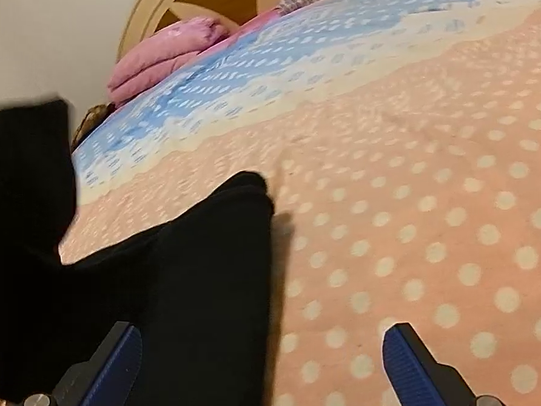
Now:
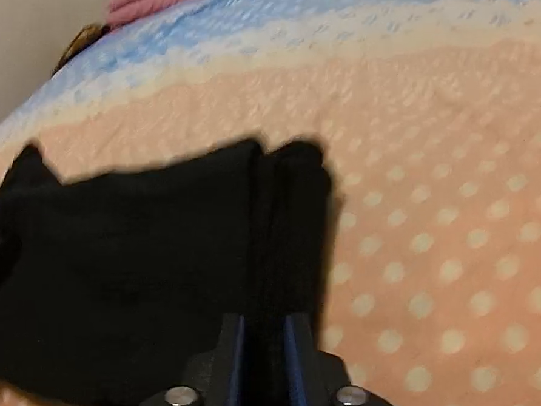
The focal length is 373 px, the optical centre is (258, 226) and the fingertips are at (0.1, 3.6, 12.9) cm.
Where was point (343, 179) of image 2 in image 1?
[297, 209]
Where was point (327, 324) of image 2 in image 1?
[284, 334]
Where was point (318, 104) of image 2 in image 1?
[284, 147]
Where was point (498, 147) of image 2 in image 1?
[429, 147]
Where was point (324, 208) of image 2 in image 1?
[269, 235]
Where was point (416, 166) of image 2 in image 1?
[358, 183]
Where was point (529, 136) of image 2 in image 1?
[460, 129]
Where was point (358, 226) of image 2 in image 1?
[309, 246]
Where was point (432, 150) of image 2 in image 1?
[373, 166]
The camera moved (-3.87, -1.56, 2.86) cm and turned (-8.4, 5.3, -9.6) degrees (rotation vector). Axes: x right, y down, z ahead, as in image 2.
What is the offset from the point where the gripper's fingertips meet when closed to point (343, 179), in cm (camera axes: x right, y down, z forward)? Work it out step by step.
In image 1: (297, 209)
Lens distortion: small
Without the rotation = (297, 209) rotated by (8.4, -5.3, 9.6) degrees = (270, 158)
Shift in x = 270 - 343 = -73 px
Pixels from centre = 270 - 258 = 12 px
Depth = (focal length * move right - pixels from centre * move ahead) / shift = (373 * (-3.87) - 12 * 2.86) / (-73) = (-1443.51 - 34.32) / (-73) = -1477.83 / (-73) = 20.2 cm
Right of the camera = (x - centre x) * depth / focal length = (343 - 258) * 20.2 / 373 = 4.6 cm
Down from the camera = (y - centre y) * depth / focal length = (179 - 226) * 20.2 / 373 = -2.5 cm
From the fingertips = (right, down, depth) - fingertips = (4.6, -2.5, 20.2) - (0.1, 3.6, 12.9) = (4.5, -6.1, 7.3) cm
Would closing now pinch that exact spot? no
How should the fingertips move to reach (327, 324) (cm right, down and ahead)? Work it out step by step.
In image 1: (284, 334)
Lens distortion: small
Without the rotation = (284, 334) rotated by (8.4, -5.3, 9.6) degrees = (236, 277)
Shift in x = 236 - 327 = -91 px
Pixels from centre = 236 - 258 = -22 px
Depth = (focal length * move right - pixels from centre * move ahead) / shift = (373 * (-3.87) - (-22) * 2.86) / (-91) = (-1443.51 - (-62.92)) / (-91) = -1380.59 / (-91) = 15.2 cm
Right of the camera = (x - centre x) * depth / focal length = (327 - 258) * 15.2 / 373 = 2.8 cm
Down from the camera = (y - centre y) * depth / focal length = (324 - 226) * 15.2 / 373 = 4.0 cm
From the fingertips = (right, down, depth) - fingertips = (2.8, 4.0, 15.2) - (0.1, 3.6, 12.9) = (2.7, 0.4, 2.3) cm
Would closing now pinch that exact spot? no
